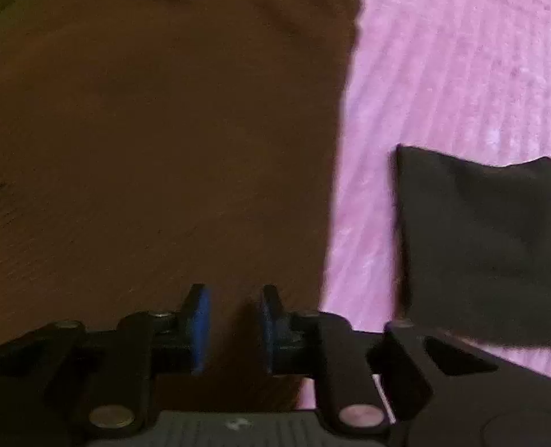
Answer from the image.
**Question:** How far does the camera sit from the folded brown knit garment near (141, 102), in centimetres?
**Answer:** 23

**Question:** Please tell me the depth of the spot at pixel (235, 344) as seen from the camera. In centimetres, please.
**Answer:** 19

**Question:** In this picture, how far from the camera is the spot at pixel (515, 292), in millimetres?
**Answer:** 220

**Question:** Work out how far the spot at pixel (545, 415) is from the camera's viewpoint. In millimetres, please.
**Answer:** 59

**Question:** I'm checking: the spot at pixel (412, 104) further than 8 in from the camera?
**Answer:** yes

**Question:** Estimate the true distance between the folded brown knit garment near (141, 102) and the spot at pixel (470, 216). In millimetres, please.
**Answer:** 200

